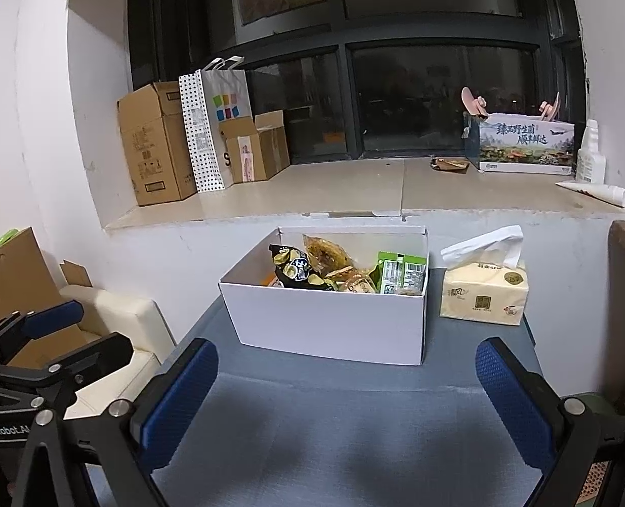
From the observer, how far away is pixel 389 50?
2.886ft

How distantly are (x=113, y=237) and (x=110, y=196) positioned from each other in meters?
0.15

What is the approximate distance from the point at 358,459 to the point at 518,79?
46.18 inches

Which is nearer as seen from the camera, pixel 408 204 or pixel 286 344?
pixel 286 344

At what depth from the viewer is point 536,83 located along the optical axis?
74.9 centimetres

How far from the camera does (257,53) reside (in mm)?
980

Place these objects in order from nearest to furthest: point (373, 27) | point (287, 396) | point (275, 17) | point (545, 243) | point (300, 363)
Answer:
point (287, 396)
point (300, 363)
point (545, 243)
point (373, 27)
point (275, 17)

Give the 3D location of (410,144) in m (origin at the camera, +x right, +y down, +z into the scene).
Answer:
(0.343, -0.389, 1.020)

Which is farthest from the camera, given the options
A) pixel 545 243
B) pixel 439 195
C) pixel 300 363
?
pixel 439 195

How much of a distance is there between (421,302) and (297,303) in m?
0.16

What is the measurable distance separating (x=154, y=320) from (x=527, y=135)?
125.2 cm

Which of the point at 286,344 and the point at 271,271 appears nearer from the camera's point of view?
the point at 286,344

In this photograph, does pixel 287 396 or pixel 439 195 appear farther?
pixel 439 195

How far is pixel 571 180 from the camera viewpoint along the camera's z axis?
61.1 cm

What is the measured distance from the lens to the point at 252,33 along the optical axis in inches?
40.82

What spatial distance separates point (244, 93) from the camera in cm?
105.0

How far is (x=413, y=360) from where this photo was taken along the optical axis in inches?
15.18

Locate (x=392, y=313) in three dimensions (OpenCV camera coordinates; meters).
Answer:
(0.095, 0.072, 0.358)

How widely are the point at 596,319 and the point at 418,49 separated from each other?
99.6cm

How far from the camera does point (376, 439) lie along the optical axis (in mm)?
303

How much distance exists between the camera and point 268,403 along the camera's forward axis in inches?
14.84

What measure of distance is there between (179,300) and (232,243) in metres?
0.32

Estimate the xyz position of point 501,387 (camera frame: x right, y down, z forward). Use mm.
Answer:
(63, 47, 85)
